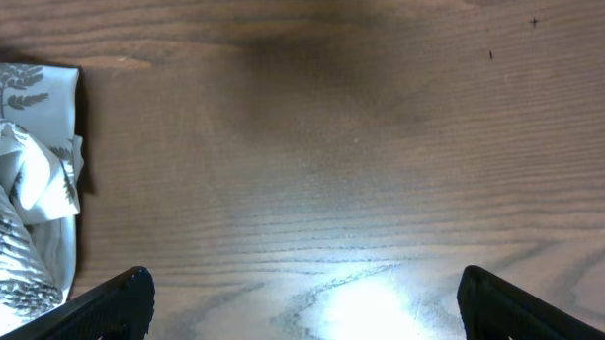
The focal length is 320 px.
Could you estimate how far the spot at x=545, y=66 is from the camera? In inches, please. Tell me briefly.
The depth is 9.3 inches.
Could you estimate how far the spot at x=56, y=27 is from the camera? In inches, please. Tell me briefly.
The depth is 10.0 inches.
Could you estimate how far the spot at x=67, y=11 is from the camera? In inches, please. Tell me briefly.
The depth is 9.9 inches.
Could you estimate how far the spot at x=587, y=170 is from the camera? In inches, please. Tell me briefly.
The depth is 9.3 inches.
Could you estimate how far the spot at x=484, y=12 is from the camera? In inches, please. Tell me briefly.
The depth is 9.3 inches.
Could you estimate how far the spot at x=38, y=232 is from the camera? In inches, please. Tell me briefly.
The depth is 8.9 inches.
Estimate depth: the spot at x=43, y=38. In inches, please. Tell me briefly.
10.0 inches or so.
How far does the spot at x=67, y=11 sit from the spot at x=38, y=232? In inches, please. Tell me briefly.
Approximately 6.8 inches.
